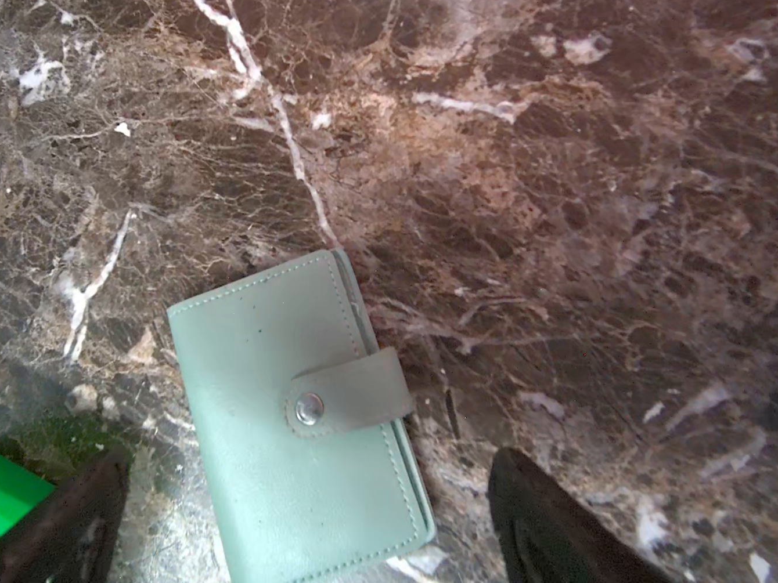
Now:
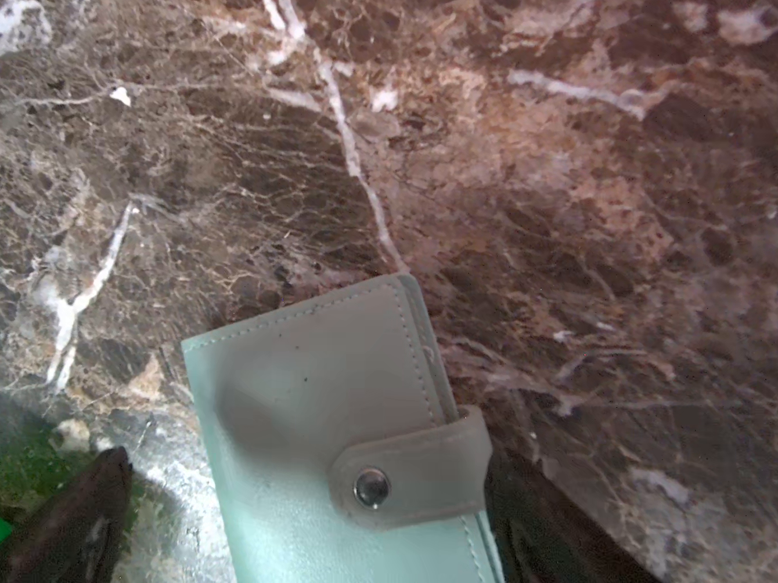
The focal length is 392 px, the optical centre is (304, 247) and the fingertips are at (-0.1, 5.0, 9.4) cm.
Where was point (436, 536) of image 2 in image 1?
[361, 440]
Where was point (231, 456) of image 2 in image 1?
[205, 392]
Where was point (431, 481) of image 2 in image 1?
[355, 398]
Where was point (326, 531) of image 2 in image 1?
[276, 446]
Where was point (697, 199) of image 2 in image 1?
[556, 180]
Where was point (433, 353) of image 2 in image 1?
[359, 308]
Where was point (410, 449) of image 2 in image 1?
[339, 376]
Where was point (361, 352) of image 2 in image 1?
[302, 308]
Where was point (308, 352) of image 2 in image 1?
[262, 310]
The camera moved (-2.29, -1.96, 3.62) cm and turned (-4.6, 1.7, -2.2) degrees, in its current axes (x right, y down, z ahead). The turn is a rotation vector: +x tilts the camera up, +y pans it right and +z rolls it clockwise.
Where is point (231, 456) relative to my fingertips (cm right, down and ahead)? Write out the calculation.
In image 1: (205, 392)
Lens distortion: small
Without the rotation = (205, 392) rotated by (4.6, -1.7, 2.2) degrees = (190, 354)
Disparity in y = 354 - 456 = -102 px
Pixels from centre = 354 - 247 = 107 px
Depth = (focal length * move down - pixels from centre * move ahead) / disparity = (392 * (-1.96) - 107 * 3.62) / (-102) = (-768.32 - 387.34) / (-102) = -1155.66 / (-102) = 11.3 cm
Right of the camera ~ -2.1 cm
Down from the camera ~ 5.7 cm
Offset = (right, down, depth) - fingertips = (-2.1, 5.7, 11.3) - (-0.1, 5.0, 9.4) = (-2.0, 0.7, 1.9) cm
Would the fingertips close on that exact spot? maybe
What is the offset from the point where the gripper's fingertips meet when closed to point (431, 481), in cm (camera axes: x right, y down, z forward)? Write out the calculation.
In image 1: (355, 398)
Lens distortion: small
Without the rotation = (355, 398) rotated by (4.6, -1.7, 2.2) degrees = (337, 364)
Disparity in y = 364 - 481 = -117 px
Pixels from centre = 364 - 247 = 117 px
Depth = (focal length * move down - pixels from centre * move ahead) / disparity = (392 * (-1.96) - 117 * 3.62) / (-117) = (-768.32 - 423.54) / (-117) = -1191.86 / (-117) = 10.2 cm
Right of the camera ~ 3.3 cm
Down from the camera ~ 5.7 cm
Offset = (right, down, depth) - fingertips = (3.3, 5.7, 10.2) - (-0.1, 5.0, 9.4) = (3.4, 0.7, 0.8) cm
Would the fingertips close on that exact spot? maybe
